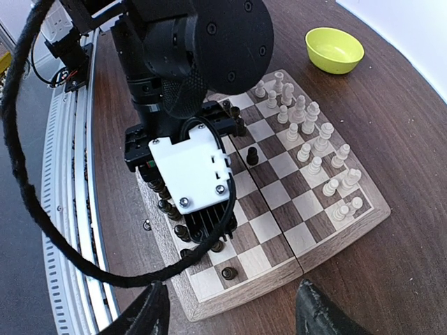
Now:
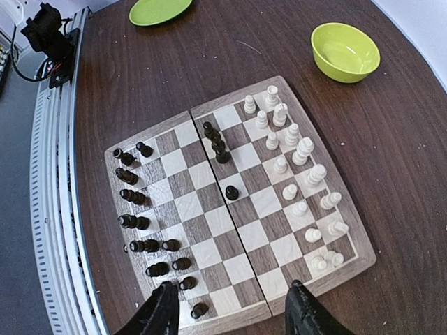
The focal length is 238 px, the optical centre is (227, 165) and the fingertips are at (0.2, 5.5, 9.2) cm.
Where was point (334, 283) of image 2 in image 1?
[357, 233]
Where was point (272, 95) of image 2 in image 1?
[279, 80]
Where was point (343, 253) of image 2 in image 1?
[360, 204]
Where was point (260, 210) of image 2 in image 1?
[279, 171]
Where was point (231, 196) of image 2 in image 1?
[252, 160]
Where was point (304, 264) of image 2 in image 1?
[326, 217]
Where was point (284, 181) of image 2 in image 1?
[297, 146]
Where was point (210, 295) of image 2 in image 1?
[238, 257]
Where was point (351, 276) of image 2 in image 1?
[372, 227]
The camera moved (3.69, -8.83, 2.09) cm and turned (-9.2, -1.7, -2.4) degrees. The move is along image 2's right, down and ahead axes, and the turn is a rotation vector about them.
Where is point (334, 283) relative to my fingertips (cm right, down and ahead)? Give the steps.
Same point in image 1: (357, 233)
Lens distortion: too large to triangulate
Depth by eye ≈ 23.5 cm
Right of the camera ≈ 12.6 cm
Down from the camera ≈ 13.7 cm
Offset = (right, down, depth) - fingertips = (12.6, 13.7, 23.5) - (0.2, 5.5, 9.2) = (12.4, 8.2, 14.3) cm
Is that point where the fingertips would close? no
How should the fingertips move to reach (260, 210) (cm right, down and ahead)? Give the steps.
Same point in image 1: (279, 171)
Lens distortion: small
Corrected for the turn = (279, 171) rotated by (9.2, 1.7, 2.4) degrees = (287, 135)
Disparity in y = 135 - 210 = -75 px
Pixels from centre = 135 - 165 = -30 px
Depth = (focal length * move down - pixels from centre * move ahead) / disparity = (238 * (-8.83) - (-30) * 2.09) / (-75) = (-2101.54 - (-62.7)) / (-75) = -2038.84 / (-75) = 27.2 cm
Right of the camera = (x - centre x) * depth / focal length = (260 - 227) * 27.2 / 238 = 3.8 cm
Down from the camera = (y - centre y) * depth / focal length = (210 - 165) * 27.2 / 238 = 5.1 cm
Offset = (right, down, depth) - fingertips = (3.8, 5.1, 27.2) - (0.2, 5.5, 9.2) = (3.6, -0.4, 18.0) cm
Is that point where the fingertips would close? no
